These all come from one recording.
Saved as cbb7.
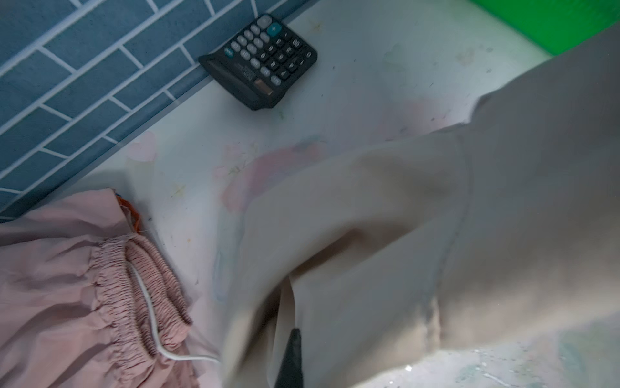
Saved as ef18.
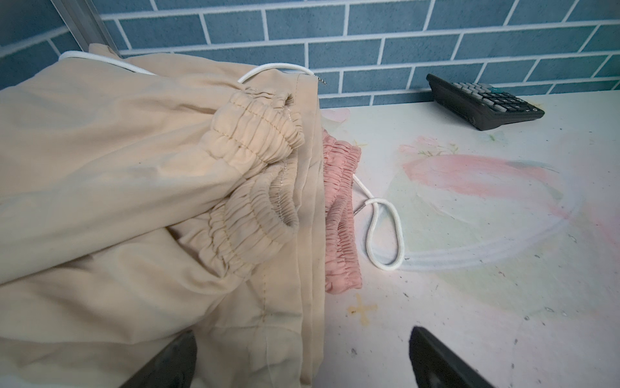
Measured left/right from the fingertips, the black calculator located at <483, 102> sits 27 cm right.
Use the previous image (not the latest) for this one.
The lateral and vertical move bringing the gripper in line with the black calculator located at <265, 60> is 5 cm left and 13 cm up.
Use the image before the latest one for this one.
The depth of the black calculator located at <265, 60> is 33 cm.
